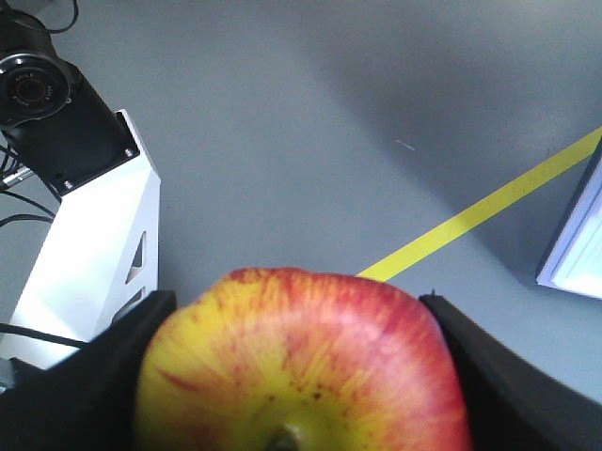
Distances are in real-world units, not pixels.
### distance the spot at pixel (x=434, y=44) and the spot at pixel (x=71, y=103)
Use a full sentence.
Going straight from the spot at pixel (x=434, y=44) to the spot at pixel (x=71, y=103) covers 1.47 metres.

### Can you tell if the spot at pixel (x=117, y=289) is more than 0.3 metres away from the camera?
Yep

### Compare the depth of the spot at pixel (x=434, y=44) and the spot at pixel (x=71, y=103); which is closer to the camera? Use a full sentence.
Measured from the camera, the closer of the spot at pixel (x=434, y=44) and the spot at pixel (x=71, y=103) is the spot at pixel (x=71, y=103).

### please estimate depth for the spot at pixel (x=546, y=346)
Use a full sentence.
The spot at pixel (x=546, y=346) sits 1.01 metres from the camera.

